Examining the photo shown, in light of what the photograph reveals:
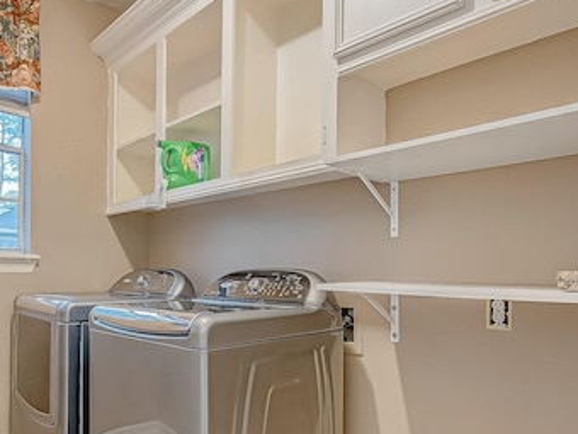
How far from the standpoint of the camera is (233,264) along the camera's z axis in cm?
232

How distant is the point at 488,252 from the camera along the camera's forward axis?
5.23 ft

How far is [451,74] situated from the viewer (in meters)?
1.71

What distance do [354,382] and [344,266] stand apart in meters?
0.44

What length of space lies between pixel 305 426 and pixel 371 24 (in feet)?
4.07

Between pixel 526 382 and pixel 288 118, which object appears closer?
pixel 526 382

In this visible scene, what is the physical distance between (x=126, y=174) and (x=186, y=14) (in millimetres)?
939

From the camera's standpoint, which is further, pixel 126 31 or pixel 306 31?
pixel 126 31

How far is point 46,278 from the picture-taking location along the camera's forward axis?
93.1 inches

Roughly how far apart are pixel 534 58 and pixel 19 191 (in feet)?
7.39

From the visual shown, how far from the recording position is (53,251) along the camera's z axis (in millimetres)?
2403

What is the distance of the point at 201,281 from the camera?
8.13 ft

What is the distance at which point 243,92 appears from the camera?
1975mm

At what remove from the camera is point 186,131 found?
2.35m

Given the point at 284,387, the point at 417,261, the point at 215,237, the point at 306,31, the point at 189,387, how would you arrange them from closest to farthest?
the point at 189,387 < the point at 284,387 < the point at 417,261 < the point at 306,31 < the point at 215,237

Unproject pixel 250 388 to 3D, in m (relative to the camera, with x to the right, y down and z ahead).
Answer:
(-0.11, 0.49, 1.32)

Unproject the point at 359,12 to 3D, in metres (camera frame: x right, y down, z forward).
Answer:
(0.19, -0.59, 1.54)

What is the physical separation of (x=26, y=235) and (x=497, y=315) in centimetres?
214

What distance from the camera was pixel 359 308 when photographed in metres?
1.86

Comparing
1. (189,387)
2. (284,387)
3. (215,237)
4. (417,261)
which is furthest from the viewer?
(215,237)

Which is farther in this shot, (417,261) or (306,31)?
(306,31)

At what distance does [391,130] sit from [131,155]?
60.1 inches

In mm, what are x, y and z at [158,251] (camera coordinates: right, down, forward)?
(-799, 209, 2806)
